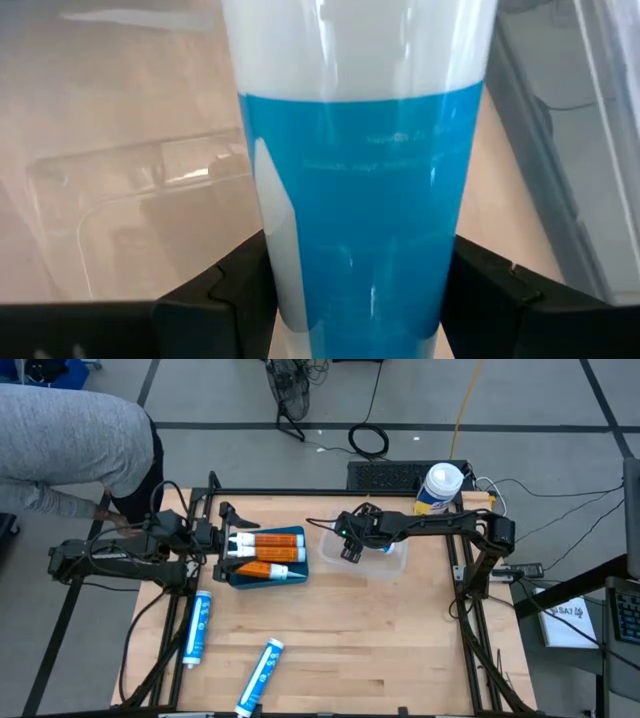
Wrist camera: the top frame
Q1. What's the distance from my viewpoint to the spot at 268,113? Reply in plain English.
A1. I'd estimate 0.061 metres.

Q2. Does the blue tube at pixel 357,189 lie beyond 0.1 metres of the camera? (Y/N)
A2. N

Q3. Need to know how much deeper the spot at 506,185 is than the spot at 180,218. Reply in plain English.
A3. The gap is 0.086 metres.

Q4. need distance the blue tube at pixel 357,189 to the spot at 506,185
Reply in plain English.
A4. Best guess: 0.241 metres.

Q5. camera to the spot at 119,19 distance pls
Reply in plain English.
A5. 0.169 metres, roughly.

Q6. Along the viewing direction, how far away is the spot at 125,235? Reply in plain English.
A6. 0.160 metres.

